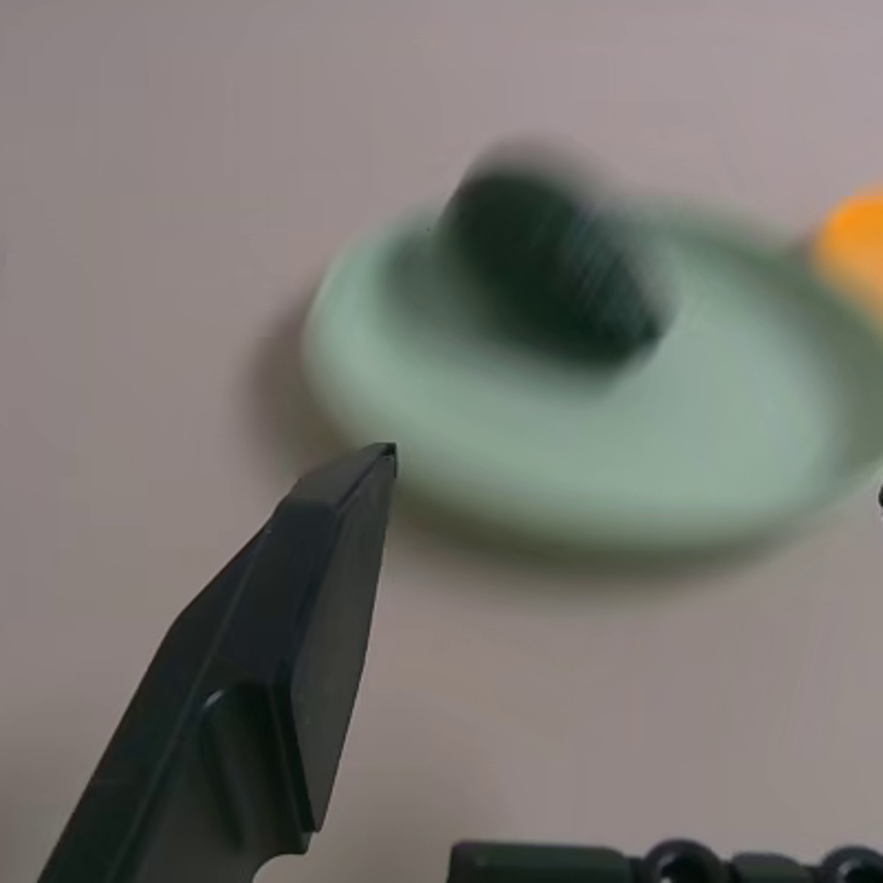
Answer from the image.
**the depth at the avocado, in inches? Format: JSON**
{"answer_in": 10.5}

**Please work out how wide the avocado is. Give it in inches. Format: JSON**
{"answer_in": 1.8}

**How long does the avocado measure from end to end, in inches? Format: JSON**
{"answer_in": 3.1}

